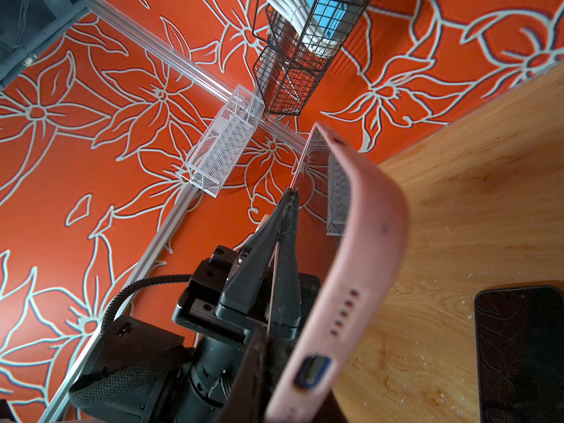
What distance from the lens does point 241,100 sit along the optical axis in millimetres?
614

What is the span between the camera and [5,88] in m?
0.597

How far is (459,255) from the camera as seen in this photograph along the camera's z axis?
0.320 meters

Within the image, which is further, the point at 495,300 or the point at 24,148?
the point at 24,148

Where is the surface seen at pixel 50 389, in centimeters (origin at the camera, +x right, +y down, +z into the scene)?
(-51.5, 36.8, 53.2)

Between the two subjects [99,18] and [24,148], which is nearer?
[24,148]

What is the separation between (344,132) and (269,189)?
0.279 meters

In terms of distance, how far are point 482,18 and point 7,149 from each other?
1.009 metres

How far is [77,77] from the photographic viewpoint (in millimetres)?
649

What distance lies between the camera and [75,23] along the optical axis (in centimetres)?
67.1

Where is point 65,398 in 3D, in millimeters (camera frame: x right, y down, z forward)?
(-475, 383, 526)

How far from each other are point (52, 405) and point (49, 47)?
836mm

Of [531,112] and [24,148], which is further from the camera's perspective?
[24,148]

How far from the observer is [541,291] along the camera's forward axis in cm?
22.3

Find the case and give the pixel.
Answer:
(371, 227)

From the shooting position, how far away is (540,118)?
12.14 inches

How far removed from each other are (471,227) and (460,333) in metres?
0.132

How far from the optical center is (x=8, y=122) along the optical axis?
586mm
